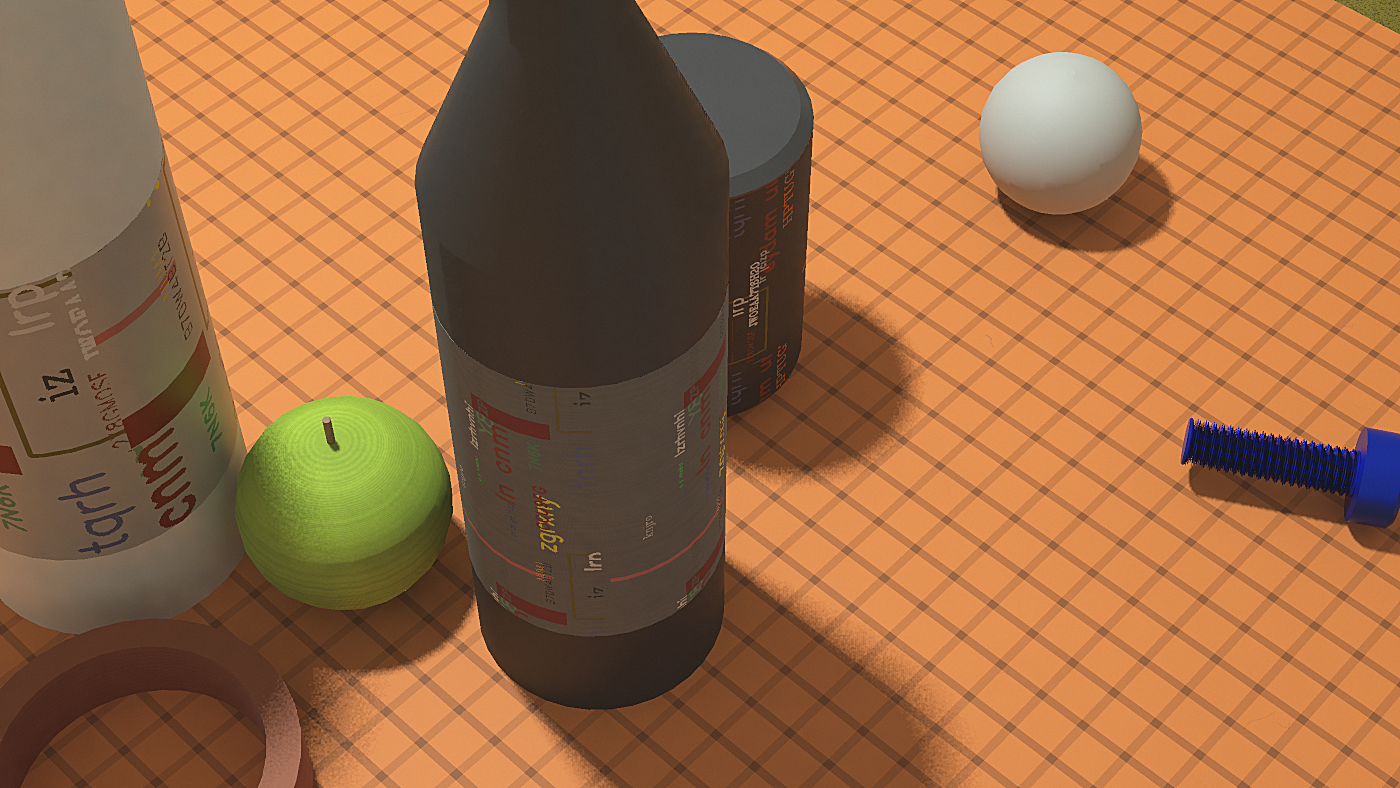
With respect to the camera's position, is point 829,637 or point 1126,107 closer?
point 829,637

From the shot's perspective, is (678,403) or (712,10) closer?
(678,403)

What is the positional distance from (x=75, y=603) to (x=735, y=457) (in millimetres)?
211

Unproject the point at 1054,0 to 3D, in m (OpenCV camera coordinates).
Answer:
(0.140, -0.156, 0.834)

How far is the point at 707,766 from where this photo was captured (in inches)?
24.26

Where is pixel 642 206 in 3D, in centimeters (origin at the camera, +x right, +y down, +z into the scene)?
(-1.3, -4.3, 48.1)

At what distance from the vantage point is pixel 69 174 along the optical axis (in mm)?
513

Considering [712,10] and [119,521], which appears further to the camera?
[712,10]

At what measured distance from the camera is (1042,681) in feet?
2.082

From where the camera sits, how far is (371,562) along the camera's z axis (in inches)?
24.21

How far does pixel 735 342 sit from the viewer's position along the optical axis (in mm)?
667

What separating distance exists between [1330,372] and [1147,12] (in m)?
0.189

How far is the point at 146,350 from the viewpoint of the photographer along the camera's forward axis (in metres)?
0.571

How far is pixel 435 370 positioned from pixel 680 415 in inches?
7.70

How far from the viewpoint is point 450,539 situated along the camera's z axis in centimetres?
66.8

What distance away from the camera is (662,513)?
563mm

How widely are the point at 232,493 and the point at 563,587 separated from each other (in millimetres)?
126

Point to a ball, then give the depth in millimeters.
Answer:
(1060, 133), 717 millimeters
